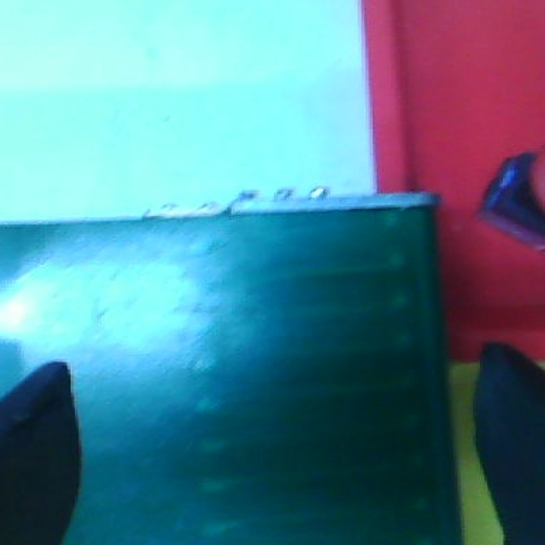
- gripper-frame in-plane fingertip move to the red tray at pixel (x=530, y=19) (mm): 123 to the right, 42 up
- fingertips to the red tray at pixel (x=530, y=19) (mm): 290
